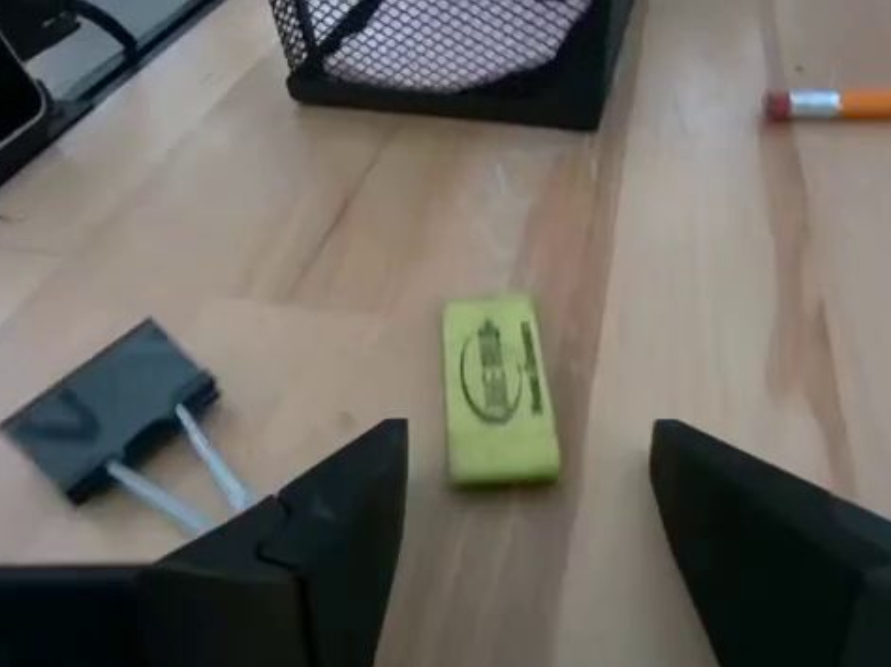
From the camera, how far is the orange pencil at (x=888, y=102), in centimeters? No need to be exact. 18 centimeters
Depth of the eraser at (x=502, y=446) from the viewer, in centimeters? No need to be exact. 11 centimeters
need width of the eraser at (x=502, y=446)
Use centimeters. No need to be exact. 2 centimeters
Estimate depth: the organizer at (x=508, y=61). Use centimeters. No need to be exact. 18 centimeters
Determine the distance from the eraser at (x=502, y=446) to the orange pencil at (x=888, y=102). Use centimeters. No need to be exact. 16 centimeters
